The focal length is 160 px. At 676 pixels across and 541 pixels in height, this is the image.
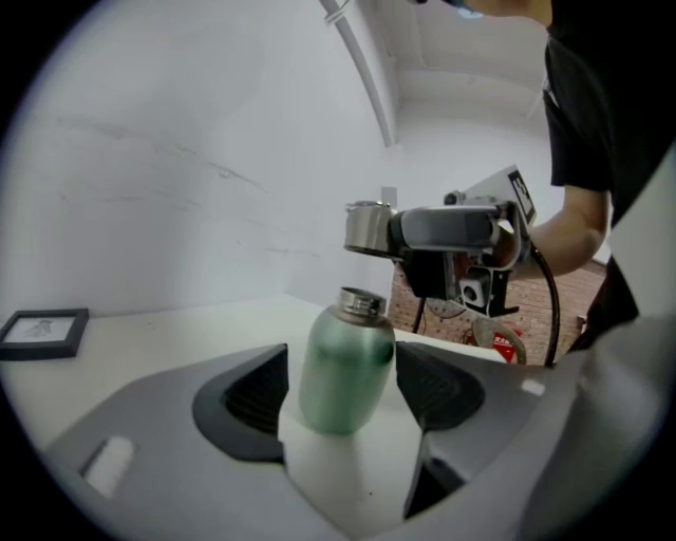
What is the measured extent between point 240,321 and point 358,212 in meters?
0.290

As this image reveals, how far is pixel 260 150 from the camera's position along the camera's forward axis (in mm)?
314

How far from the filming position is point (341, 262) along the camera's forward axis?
85.5 centimetres

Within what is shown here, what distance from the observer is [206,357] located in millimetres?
150

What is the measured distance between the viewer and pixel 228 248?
30.8 cm

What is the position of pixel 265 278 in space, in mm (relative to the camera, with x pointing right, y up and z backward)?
(-207, -27, -419)

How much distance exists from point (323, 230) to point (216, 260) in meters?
0.431

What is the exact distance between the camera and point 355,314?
4.01 inches

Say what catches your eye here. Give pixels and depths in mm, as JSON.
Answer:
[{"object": "bottle", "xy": [340, 354], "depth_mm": 94}]

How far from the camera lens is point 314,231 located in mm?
589

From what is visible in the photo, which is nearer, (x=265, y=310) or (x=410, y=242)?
(x=410, y=242)

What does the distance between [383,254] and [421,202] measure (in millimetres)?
1595

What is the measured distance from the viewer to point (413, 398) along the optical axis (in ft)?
0.283

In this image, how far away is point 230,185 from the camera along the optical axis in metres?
0.279

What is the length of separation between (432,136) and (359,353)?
2150mm

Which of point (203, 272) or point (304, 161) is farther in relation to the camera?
point (304, 161)

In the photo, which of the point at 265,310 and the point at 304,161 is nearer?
the point at 265,310

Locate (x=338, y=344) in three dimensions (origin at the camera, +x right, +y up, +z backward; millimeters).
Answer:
(-1, -48, -95)
